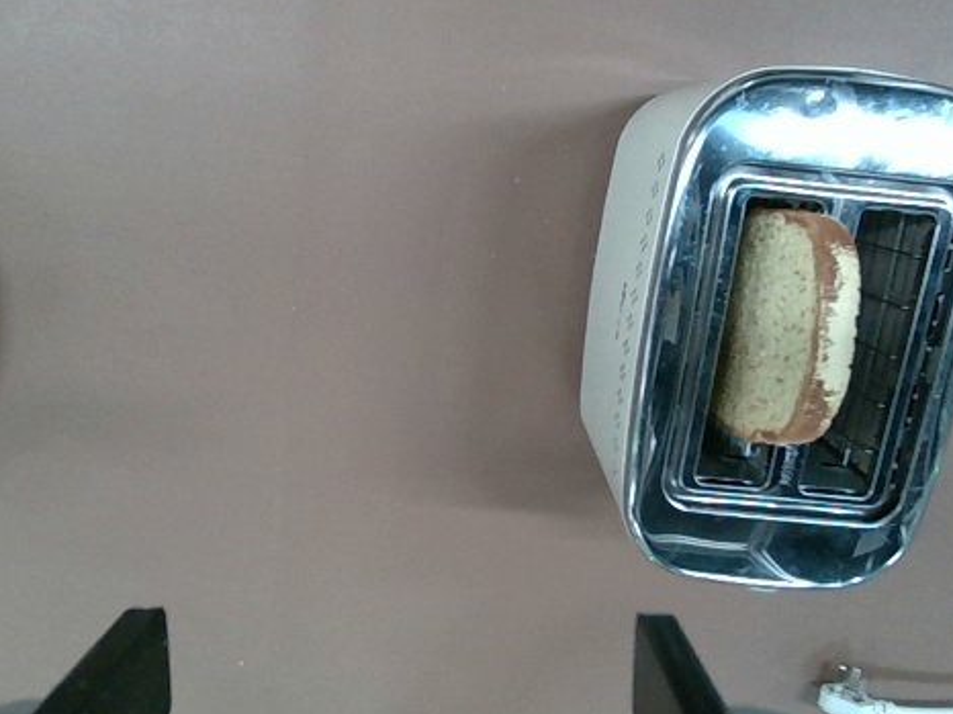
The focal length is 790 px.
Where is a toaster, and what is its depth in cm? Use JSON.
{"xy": [665, 309], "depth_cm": 36.4}
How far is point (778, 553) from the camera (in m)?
0.391
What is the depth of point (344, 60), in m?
0.503
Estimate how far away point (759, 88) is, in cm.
33.9
